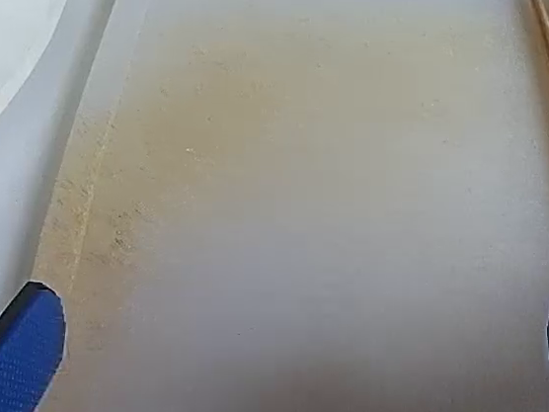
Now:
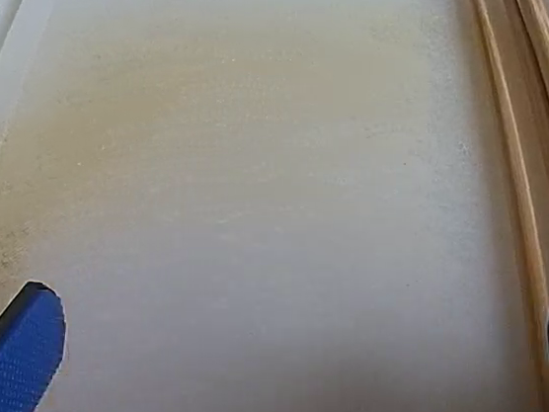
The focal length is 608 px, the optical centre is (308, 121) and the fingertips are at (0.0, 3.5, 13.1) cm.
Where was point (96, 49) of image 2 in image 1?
[194, 47]
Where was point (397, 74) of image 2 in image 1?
[473, 78]
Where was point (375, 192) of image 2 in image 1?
[459, 185]
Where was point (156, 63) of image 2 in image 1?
[252, 62]
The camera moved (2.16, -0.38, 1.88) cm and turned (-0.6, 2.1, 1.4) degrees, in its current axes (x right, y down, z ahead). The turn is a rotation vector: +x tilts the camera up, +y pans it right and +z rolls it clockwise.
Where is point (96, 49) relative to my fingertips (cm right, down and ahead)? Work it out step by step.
In image 1: (194, 47)
Lens distortion: too large to triangulate
Estimated depth: about 19.4 cm
Right of the camera: about -7.1 cm
Down from the camera: about -2.4 cm
From the fingertips = (right, down, depth) - fingertips = (-7.1, -2.4, 19.4) - (0.0, 3.5, 13.1) = (-7.1, -5.9, 6.3) cm
Between the fingers? no
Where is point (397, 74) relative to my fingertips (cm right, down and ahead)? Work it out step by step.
In image 1: (473, 78)
Lens distortion: too large to triangulate
Estimated depth: about 19.6 cm
Right of the camera = (x - centre x) * depth / focal length = (397 - 308) * 19.6 / 608 = 2.9 cm
Down from the camera = (y - centre y) * depth / focal length = (74 - 121) * 19.6 / 608 = -1.5 cm
From the fingertips = (right, down, depth) - fingertips = (2.9, -1.5, 19.6) - (0.0, 3.5, 13.1) = (2.9, -5.0, 6.5) cm
Between the fingers? no
